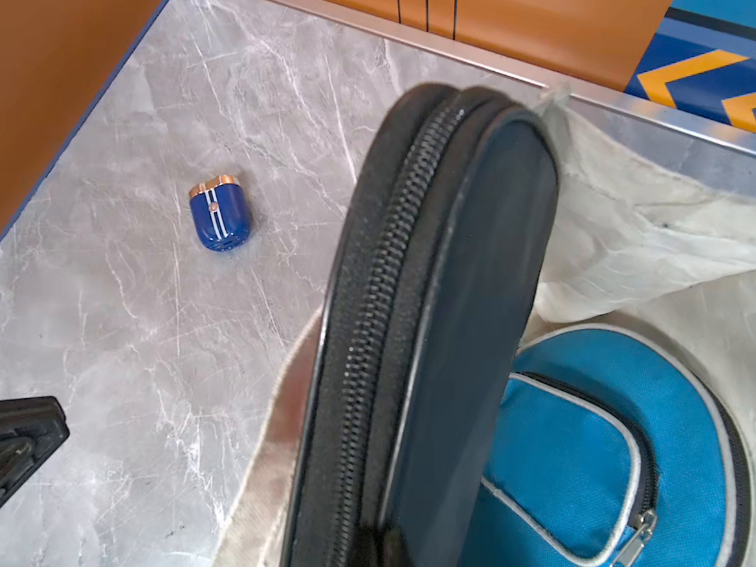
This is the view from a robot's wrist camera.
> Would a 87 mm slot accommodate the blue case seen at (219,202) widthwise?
Yes
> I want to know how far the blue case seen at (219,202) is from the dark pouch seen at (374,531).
418 mm
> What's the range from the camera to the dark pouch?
90 mm
